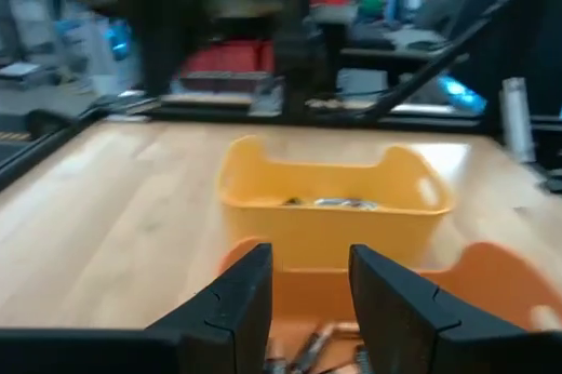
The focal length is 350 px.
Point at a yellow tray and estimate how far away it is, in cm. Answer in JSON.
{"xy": [311, 232], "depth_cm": 28.2}
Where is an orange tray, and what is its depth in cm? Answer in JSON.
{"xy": [492, 279], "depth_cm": 24.2}
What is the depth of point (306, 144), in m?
0.58
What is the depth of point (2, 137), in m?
2.48
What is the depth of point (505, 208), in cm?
43.8
